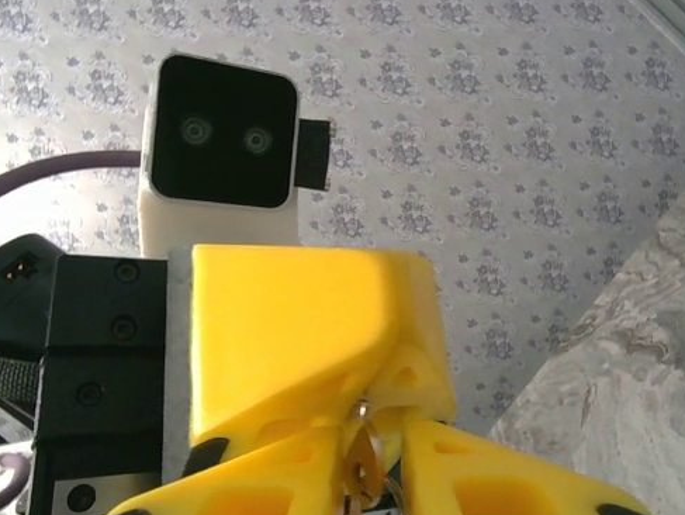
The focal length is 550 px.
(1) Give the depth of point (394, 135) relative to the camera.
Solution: about 68.3 cm
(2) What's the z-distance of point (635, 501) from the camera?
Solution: about 6.4 cm
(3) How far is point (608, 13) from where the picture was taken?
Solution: about 67.8 cm
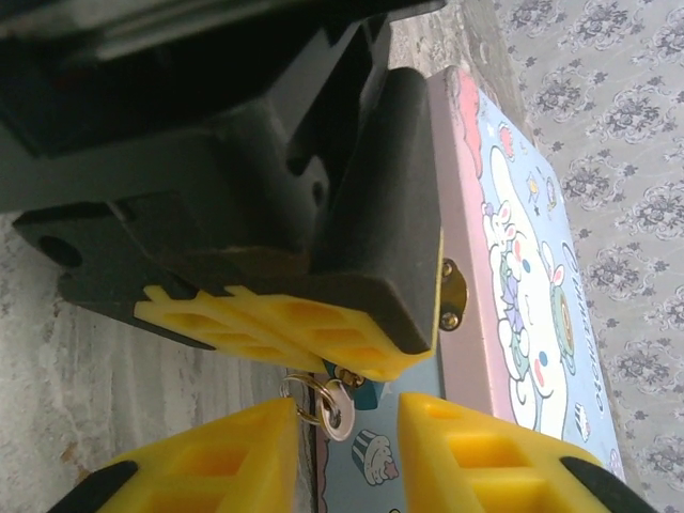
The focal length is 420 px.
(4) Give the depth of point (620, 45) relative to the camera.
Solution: about 47.6 cm
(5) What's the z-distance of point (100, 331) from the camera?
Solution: about 11.8 cm
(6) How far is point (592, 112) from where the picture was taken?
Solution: about 50.1 cm
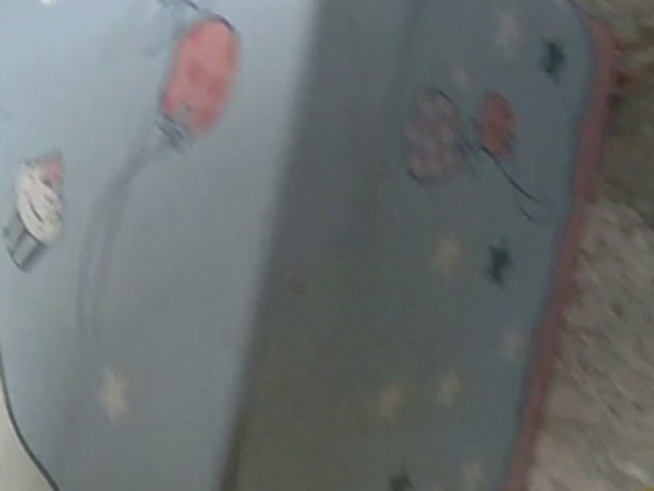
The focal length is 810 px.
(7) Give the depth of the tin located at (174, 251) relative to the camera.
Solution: about 8.6 cm
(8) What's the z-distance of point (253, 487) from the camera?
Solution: about 8.3 cm
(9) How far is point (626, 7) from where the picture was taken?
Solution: about 13.7 cm
